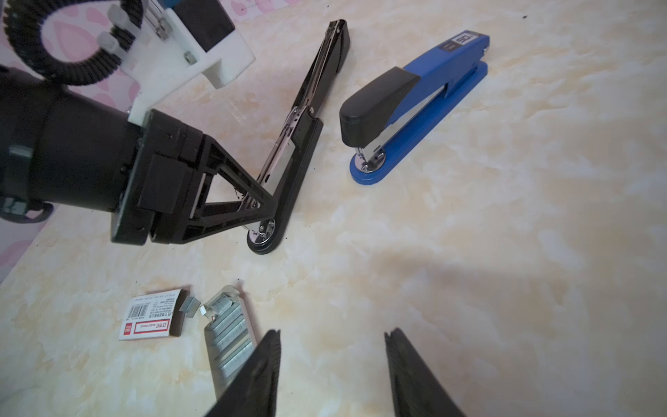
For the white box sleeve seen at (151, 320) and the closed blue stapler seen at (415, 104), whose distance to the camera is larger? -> That's the white box sleeve.
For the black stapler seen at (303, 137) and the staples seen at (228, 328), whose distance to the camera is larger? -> That's the black stapler.
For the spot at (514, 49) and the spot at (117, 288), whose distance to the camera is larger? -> That's the spot at (117, 288).
